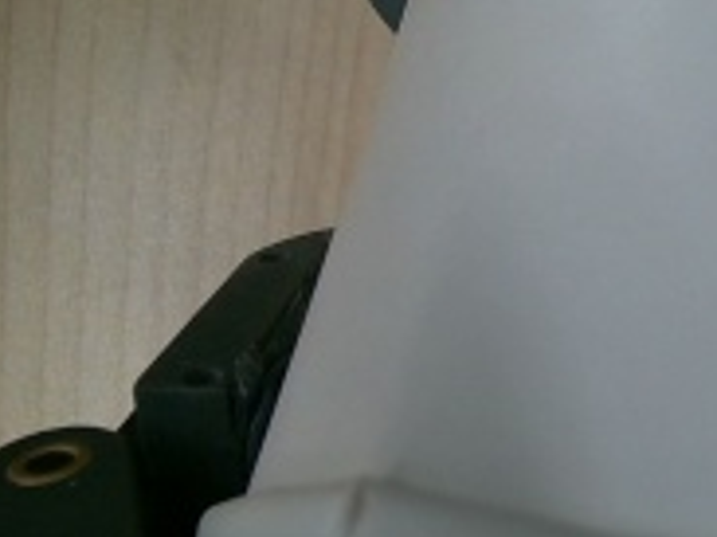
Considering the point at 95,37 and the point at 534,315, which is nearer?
the point at 534,315

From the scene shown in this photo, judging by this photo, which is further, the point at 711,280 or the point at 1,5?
the point at 1,5

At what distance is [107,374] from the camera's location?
0.543 feet

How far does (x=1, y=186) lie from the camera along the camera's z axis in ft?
0.553

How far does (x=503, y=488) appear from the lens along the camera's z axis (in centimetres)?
4.4

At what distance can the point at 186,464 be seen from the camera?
0.214 ft

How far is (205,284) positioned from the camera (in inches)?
6.49

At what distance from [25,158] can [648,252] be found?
145mm

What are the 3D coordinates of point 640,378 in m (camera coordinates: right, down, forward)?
(0.015, 0.006, 0.044)

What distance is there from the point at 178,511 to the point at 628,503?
0.037 metres

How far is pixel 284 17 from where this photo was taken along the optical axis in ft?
0.548

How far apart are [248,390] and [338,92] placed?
109 millimetres

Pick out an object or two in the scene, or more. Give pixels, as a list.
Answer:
- cup [679, 201]

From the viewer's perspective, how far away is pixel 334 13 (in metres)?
0.166

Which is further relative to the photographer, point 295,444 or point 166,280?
point 166,280

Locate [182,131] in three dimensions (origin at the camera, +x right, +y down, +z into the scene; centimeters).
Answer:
(-3.2, -2.5, 16.7)

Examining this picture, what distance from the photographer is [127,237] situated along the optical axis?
0.167m
